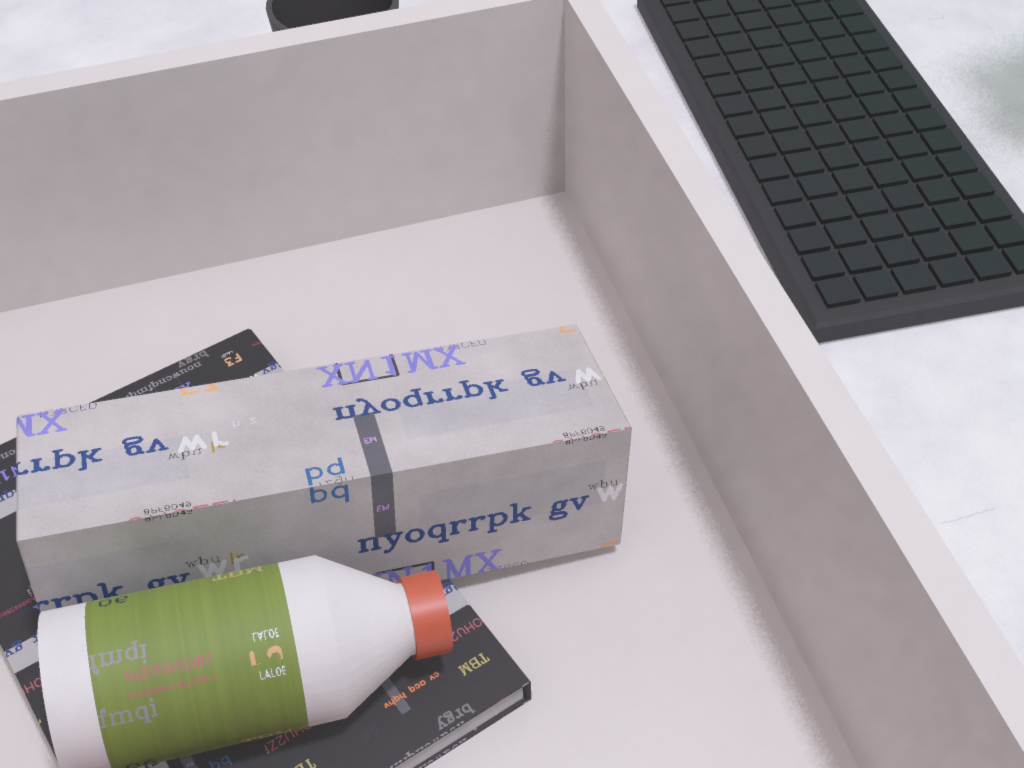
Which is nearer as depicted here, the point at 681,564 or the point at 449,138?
the point at 681,564

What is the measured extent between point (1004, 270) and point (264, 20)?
47.0 centimetres

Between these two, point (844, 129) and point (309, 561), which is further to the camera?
point (844, 129)

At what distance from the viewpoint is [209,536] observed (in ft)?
1.545

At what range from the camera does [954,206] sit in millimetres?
661

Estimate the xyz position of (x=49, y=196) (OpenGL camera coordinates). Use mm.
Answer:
(-214, 87, -613)

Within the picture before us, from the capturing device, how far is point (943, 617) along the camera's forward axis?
0.382 meters

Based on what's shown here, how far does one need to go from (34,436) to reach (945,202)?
44.7 cm

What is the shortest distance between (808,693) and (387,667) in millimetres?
160

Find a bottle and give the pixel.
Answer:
(228, 658)

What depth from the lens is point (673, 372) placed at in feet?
1.921

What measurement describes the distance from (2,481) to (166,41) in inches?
14.10

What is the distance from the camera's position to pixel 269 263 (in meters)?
0.670

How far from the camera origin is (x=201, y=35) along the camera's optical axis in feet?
2.686

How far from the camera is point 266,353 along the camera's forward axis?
1.993 ft

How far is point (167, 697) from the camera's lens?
0.430 meters

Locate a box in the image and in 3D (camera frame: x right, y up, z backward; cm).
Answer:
(329, 470), at (-6.6, -3.1, -47.7)

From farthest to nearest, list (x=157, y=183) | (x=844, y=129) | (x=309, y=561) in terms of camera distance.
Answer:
1. (x=844, y=129)
2. (x=157, y=183)
3. (x=309, y=561)

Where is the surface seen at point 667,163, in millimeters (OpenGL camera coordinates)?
(62, 88, -528)
